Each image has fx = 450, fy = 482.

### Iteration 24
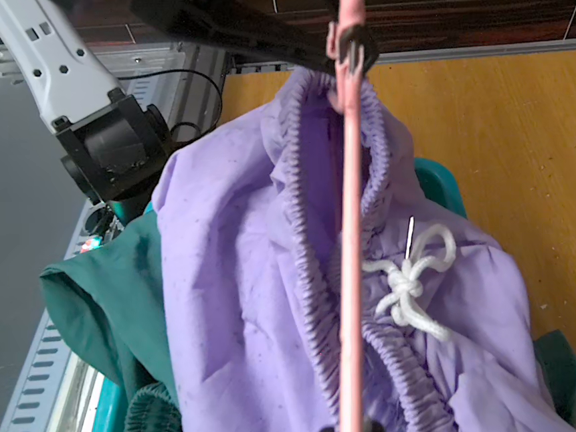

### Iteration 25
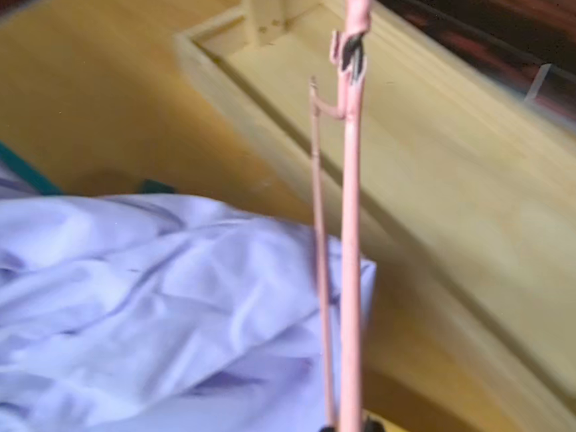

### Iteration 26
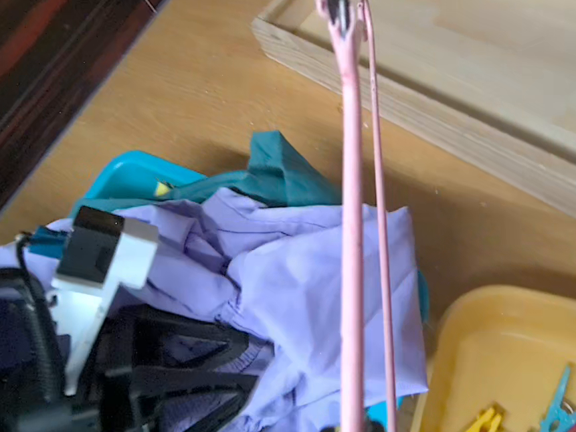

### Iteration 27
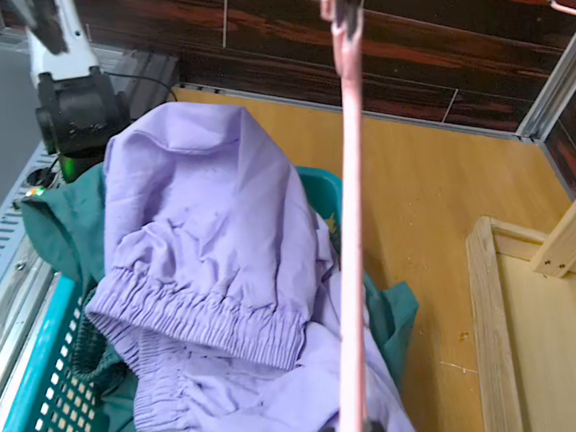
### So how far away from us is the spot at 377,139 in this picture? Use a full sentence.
The spot at 377,139 is at a depth of 78.0 centimetres.

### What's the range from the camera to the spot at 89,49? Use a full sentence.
Relative to the camera, the spot at 89,49 sits at a depth of 50.3 centimetres.

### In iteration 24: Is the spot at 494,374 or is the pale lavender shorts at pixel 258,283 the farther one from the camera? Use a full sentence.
Seen from the camera, of the spot at 494,374 and the pale lavender shorts at pixel 258,283 the further one is the pale lavender shorts at pixel 258,283.

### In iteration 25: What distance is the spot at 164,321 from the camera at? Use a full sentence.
The spot at 164,321 sits 22.2 centimetres from the camera.

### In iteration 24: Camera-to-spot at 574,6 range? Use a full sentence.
The camera is separated from the spot at 574,6 by 61.8 centimetres.

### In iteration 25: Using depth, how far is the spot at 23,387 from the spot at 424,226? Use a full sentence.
The spot at 23,387 and the spot at 424,226 sit about 34.7 centimetres from each other.

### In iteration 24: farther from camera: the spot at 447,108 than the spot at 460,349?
Yes.

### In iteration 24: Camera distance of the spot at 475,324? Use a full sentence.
The distance from the camera to the spot at 475,324 is 21.9 centimetres.

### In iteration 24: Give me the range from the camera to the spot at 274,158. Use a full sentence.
The depth at the spot at 274,158 is 23.1 centimetres.

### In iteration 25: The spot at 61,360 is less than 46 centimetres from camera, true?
Yes.

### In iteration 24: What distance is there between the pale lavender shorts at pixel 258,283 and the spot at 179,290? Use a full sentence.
distance from the pale lavender shorts at pixel 258,283 to the spot at 179,290 is roughly 4.2 centimetres

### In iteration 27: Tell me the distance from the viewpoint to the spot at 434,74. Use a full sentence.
Relative to the camera, the spot at 434,74 sits at a depth of 83.2 centimetres.

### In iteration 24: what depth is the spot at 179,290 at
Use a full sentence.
The distance between the lens and the spot at 179,290 is 24.5 centimetres.

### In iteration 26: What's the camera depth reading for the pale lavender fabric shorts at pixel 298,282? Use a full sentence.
As far as I can tell, the pale lavender fabric shorts at pixel 298,282 are 27.4 centimetres from the camera.

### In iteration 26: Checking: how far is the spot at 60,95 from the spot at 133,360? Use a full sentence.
Taking depth into account, the spot at 60,95 and the spot at 133,360 are 64.6 centimetres apart.

